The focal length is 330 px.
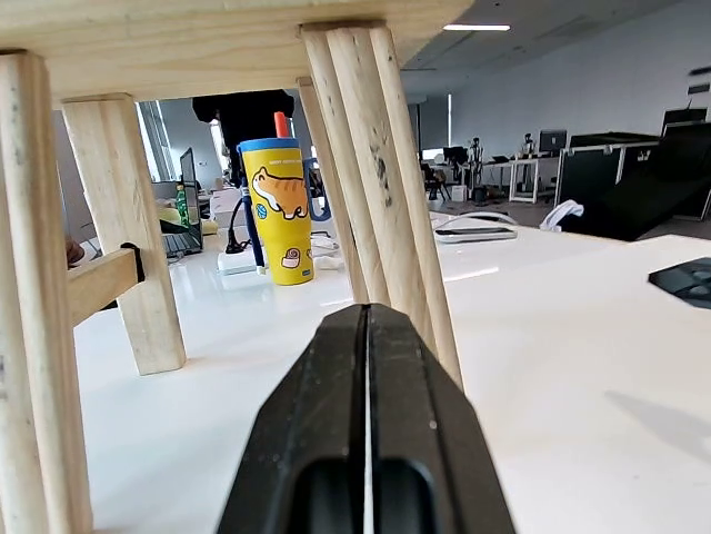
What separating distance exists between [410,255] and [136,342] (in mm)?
254

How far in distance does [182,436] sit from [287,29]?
23.7 centimetres

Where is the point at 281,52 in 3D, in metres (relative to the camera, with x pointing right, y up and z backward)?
(-0.038, 0.113, -0.160)

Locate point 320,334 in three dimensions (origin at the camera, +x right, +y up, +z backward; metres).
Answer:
(-0.010, -0.010, -0.079)

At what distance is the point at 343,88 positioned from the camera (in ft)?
0.457

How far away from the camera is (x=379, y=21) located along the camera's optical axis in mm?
138

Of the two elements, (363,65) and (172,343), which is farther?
(172,343)

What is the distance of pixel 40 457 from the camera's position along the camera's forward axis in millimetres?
124

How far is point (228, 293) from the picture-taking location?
512mm

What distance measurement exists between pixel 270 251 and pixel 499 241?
1.423 feet

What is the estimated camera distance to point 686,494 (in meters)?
0.146

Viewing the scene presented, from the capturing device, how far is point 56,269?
0.125 meters

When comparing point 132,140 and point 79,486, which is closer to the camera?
point 79,486

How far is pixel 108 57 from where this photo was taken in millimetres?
135

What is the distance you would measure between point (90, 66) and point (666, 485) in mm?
315

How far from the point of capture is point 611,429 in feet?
0.633

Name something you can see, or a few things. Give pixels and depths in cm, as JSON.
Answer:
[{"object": "crossbar", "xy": [100, 285], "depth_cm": 18.9}]

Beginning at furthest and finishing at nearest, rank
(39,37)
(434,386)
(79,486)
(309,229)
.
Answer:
(309,229) > (79,486) > (39,37) > (434,386)
